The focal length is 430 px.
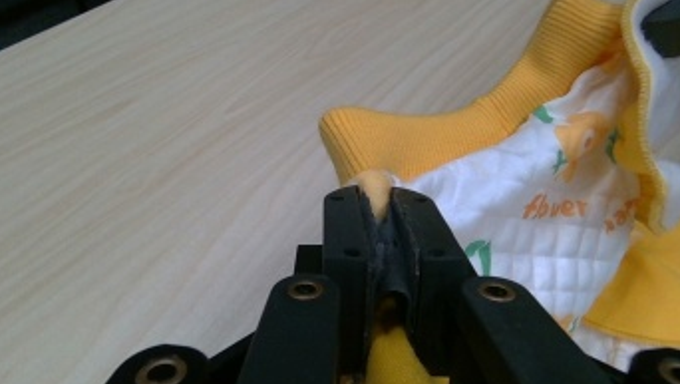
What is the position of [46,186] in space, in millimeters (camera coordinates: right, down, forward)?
(-167, -3, 244)

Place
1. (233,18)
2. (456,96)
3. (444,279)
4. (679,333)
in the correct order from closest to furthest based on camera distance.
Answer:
(444,279) → (679,333) → (456,96) → (233,18)

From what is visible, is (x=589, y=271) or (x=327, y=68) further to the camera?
(x=327, y=68)

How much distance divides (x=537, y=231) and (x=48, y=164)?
0.871 ft

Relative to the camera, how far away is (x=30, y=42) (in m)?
0.320

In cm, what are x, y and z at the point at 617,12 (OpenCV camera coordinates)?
(7.3, -4.7, 11.5)

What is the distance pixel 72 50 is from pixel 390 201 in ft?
1.049

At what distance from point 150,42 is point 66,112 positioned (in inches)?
3.24

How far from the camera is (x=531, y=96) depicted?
0.422 feet

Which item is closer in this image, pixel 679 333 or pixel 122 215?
pixel 679 333

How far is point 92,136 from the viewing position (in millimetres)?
267

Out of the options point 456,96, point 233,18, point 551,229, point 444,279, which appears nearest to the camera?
point 444,279

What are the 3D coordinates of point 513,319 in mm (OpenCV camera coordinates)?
(26, 19, 63)

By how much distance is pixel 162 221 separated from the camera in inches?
9.15

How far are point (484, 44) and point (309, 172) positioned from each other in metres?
0.181

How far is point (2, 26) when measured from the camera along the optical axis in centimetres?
132.2

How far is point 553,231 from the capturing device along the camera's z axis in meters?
0.123

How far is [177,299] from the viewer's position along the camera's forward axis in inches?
8.16

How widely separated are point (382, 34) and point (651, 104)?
24.1 centimetres

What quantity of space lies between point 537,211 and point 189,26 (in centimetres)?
30.7

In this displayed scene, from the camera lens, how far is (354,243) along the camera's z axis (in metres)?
0.080

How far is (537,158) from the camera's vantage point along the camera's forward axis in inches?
4.45

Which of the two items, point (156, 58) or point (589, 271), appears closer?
point (589, 271)
